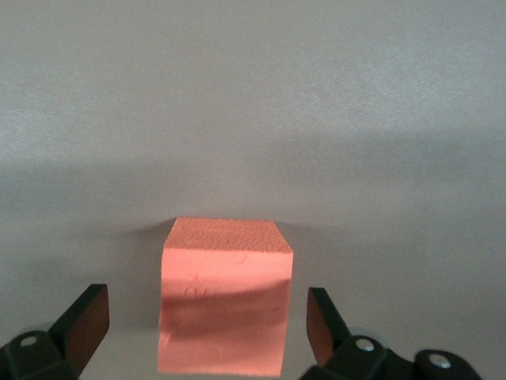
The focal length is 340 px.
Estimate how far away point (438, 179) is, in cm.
21.0
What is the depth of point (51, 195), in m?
0.205
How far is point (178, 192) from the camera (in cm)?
20.7
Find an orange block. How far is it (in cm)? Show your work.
Location: (225, 268)
Endpoints: (161, 294), (287, 299)
Size in pixels = √((287 − 161)² + (299 − 294)²) = 126 px
Actual size ≈ 5.7 cm
Depth = focal length × actual size / size in pixels = 340 × 5.7 / 126 = 15.4 cm
